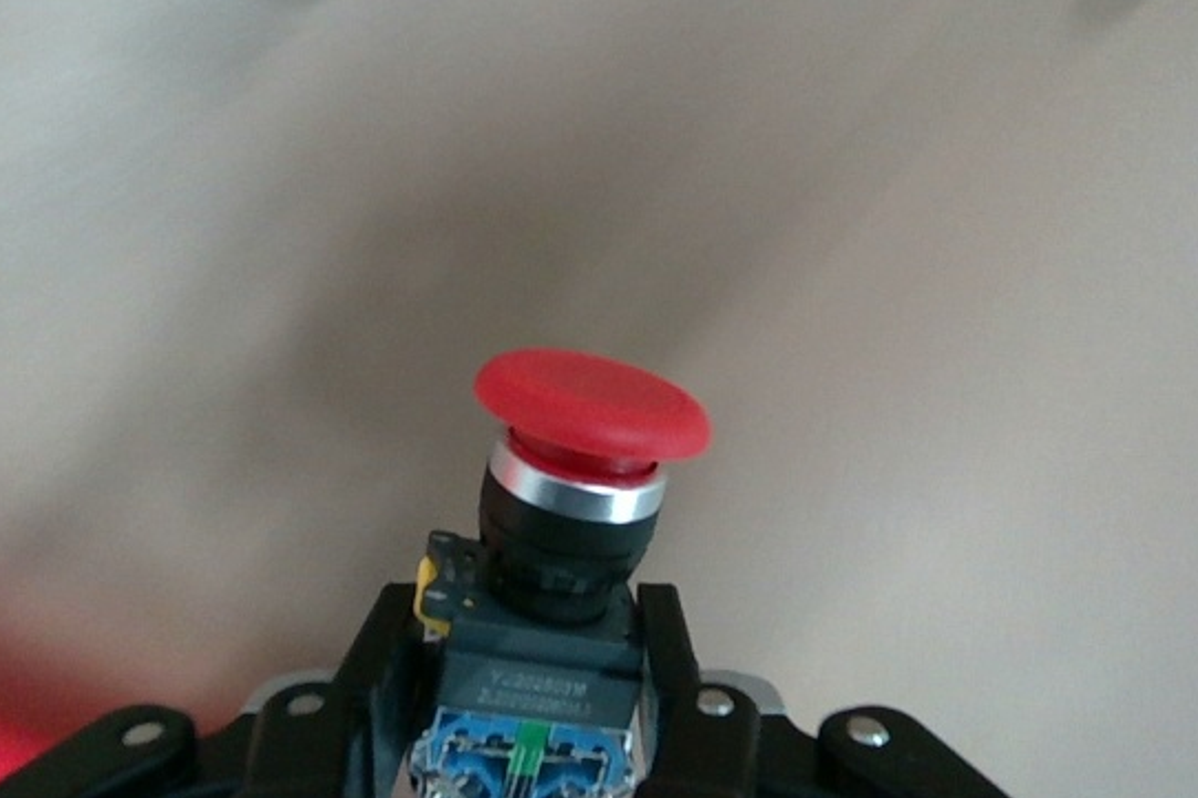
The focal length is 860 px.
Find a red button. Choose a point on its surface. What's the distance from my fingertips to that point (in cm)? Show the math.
Where the fingertips would meet: at (527, 631), depth ≈ 16.4 cm
Red button: at (566, 403), depth ≈ 12.0 cm
Forward = object depth - fingertip depth = 12.0 - 16.4 = -4.4 cm
Right of the fingertips ≈ 0.8 cm
Down from the fingertips ≈ -4.9 cm
Total distance = √(forward² + right² + down²) = √((-4.4)² + 0.8² + (-4.9)²) = 6.6 cm
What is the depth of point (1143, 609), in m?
0.32
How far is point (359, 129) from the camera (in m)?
0.19
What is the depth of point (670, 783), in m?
0.09
